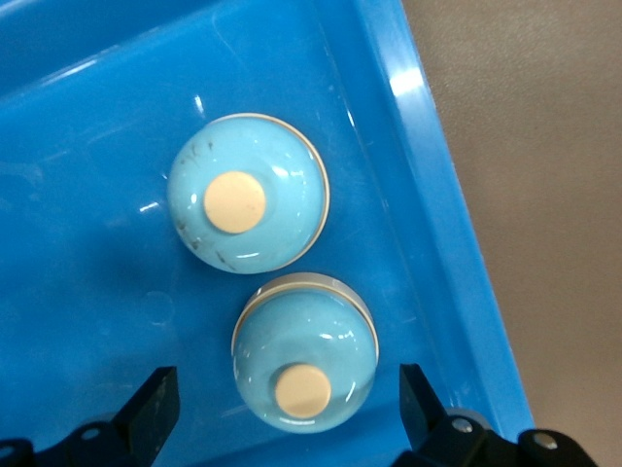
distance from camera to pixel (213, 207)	4.8 inches
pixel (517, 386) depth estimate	5.6 inches
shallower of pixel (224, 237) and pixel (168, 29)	pixel (224, 237)
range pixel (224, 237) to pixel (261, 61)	3.0 inches
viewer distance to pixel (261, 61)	6.0 inches
